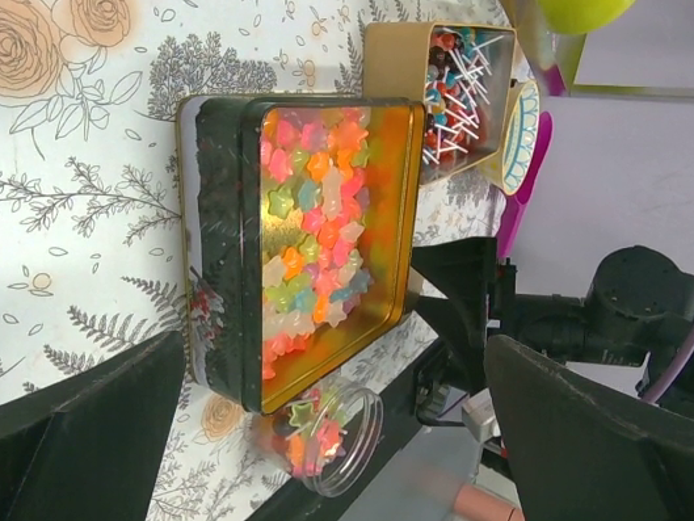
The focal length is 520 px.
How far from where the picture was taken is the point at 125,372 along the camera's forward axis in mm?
108

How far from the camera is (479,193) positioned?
66.3 cm

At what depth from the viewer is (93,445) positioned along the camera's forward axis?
0.094 metres

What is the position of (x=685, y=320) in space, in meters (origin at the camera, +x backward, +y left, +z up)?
(-0.352, -0.233, -0.042)

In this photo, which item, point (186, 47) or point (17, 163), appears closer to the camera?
point (17, 163)

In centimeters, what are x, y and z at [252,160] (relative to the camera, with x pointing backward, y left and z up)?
(-23.2, 4.2, 4.4)

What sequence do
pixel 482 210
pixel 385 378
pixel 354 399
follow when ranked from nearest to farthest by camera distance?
1. pixel 354 399
2. pixel 385 378
3. pixel 482 210

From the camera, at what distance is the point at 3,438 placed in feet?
0.232

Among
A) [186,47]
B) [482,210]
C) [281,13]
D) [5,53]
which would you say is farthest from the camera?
[482,210]

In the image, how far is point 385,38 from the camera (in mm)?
365

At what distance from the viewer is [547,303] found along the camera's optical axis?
1.436 feet

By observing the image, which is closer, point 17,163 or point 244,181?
point 17,163

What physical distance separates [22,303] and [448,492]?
0.891 m

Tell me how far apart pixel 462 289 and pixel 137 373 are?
35.2cm

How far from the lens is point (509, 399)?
129 millimetres

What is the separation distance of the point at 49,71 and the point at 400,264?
0.270 meters

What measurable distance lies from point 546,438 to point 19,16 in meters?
0.220

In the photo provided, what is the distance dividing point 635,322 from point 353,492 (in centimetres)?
34.8

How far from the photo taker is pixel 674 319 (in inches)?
13.91

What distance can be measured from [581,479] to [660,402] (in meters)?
0.369

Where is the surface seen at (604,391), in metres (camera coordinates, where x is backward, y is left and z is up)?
(-0.099, -0.050, -0.025)

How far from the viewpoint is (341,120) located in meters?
0.349

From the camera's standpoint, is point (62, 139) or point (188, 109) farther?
point (188, 109)
